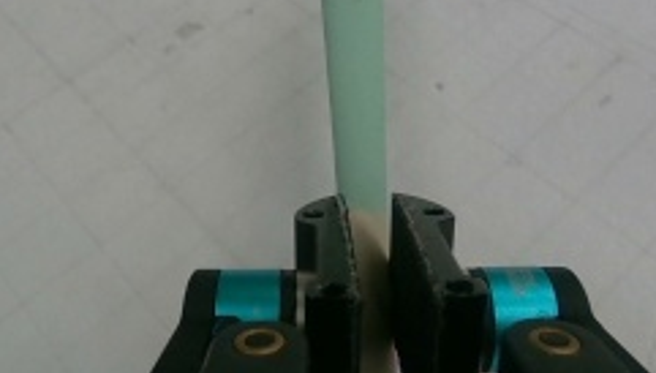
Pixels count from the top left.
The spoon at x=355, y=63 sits 13 centimeters from the camera.
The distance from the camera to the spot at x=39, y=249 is 16 centimeters.
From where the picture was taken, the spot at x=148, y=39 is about 19 centimeters away.
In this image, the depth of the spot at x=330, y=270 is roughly 8 centimeters.
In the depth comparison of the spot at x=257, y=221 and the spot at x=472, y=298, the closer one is the spot at x=472, y=298.
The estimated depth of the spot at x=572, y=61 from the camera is 17 centimeters.
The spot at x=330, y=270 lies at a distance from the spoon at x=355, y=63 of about 6 centimeters.
